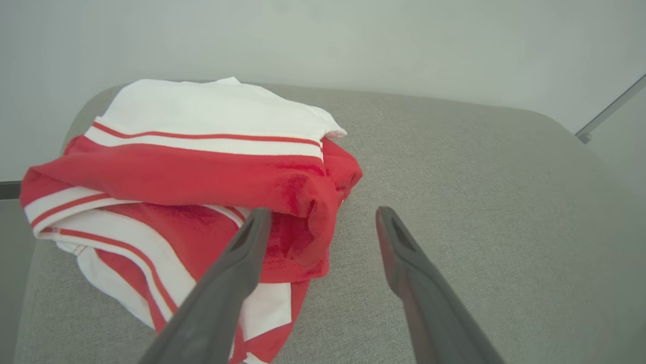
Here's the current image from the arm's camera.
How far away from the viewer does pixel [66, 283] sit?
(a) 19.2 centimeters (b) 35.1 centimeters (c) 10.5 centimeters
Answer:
(a) 19.2 centimeters
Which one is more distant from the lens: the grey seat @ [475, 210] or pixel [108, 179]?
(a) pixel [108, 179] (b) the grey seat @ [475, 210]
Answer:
(b) the grey seat @ [475, 210]
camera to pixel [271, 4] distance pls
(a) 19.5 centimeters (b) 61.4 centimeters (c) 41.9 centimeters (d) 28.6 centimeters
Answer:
(c) 41.9 centimeters
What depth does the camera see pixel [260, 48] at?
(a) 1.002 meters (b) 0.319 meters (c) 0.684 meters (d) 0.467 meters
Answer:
(d) 0.467 meters
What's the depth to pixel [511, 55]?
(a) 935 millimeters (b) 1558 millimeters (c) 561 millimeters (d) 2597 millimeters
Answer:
(c) 561 millimeters
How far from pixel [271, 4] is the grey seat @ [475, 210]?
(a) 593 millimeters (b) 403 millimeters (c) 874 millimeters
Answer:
(b) 403 millimeters
